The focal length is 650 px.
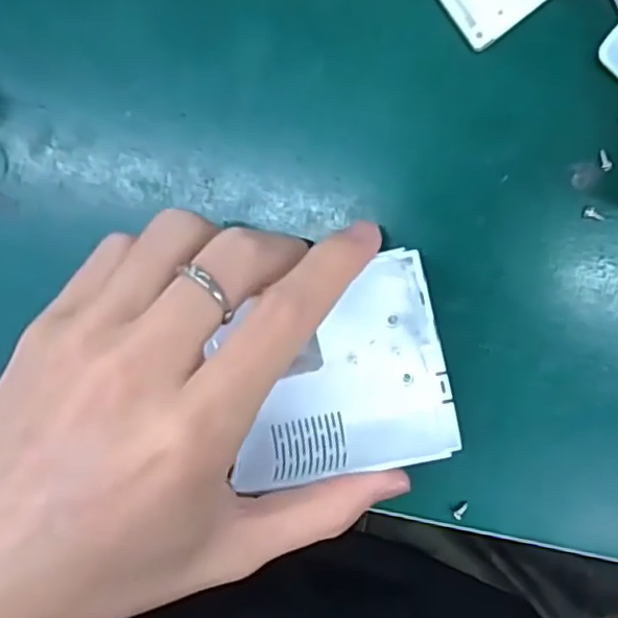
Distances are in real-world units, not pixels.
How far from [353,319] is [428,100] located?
0.08 m

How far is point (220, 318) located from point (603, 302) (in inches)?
5.34

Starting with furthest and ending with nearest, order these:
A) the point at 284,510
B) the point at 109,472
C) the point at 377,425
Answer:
1. the point at 377,425
2. the point at 284,510
3. the point at 109,472

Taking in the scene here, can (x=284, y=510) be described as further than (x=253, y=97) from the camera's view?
No

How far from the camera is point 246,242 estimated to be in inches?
7.31

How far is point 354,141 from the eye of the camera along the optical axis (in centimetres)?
22.9

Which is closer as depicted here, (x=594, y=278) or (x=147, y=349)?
(x=147, y=349)

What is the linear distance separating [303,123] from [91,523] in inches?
5.61

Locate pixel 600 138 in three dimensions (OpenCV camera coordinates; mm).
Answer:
(101, -59, 216)

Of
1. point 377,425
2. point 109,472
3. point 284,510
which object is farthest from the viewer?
point 377,425

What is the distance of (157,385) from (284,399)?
68 millimetres

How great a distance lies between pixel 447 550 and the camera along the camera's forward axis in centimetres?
36.8

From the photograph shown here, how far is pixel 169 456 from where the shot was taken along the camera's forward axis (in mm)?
165

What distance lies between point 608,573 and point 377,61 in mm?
329

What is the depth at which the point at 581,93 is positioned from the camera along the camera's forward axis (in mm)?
214

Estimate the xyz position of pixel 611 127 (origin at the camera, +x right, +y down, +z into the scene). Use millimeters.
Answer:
(105, -63, 215)

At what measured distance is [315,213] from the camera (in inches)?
9.16

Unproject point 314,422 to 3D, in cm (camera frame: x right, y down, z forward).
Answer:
(0.3, 4.0, 23.0)

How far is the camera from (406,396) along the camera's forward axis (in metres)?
0.22

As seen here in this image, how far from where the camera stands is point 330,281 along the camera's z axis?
0.629 feet

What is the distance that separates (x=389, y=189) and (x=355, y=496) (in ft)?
0.35

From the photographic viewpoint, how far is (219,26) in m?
0.23
